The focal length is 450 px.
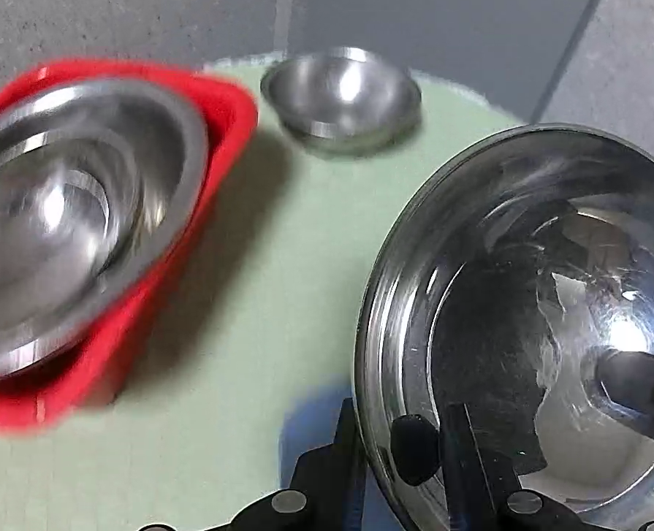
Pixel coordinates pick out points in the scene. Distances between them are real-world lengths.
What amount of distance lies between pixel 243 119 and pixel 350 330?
144mm

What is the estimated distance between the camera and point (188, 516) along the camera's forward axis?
0.648 feet

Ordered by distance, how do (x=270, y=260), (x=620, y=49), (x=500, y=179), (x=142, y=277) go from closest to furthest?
(x=500, y=179) < (x=142, y=277) < (x=270, y=260) < (x=620, y=49)

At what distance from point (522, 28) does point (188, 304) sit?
0.92 metres

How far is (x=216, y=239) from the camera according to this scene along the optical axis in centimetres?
30.3

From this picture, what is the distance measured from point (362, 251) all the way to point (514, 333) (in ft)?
0.55

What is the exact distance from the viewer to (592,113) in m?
0.76

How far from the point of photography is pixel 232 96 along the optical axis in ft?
0.88

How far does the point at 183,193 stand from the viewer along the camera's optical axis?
218 mm

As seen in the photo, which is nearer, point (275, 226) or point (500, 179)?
point (500, 179)

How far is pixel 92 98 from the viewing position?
26.1 centimetres

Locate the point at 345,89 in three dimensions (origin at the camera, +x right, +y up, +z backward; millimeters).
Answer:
(12, 157, -380)

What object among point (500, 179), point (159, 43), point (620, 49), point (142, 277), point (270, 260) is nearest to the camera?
point (500, 179)

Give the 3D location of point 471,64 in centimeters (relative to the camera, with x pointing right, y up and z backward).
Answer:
(33.4, 50.0, -98.2)

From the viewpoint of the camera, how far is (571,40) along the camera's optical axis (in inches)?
29.11

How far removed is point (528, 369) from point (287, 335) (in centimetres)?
15.2

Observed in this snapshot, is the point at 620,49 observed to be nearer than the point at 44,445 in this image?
No

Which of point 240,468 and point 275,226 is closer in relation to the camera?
point 240,468

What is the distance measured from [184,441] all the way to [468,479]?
182 mm

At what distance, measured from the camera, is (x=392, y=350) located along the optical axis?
13.8 cm

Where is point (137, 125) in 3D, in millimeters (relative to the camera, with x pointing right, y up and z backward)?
(-124, 90, -262)

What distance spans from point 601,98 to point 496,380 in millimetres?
841

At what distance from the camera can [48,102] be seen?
0.26 m
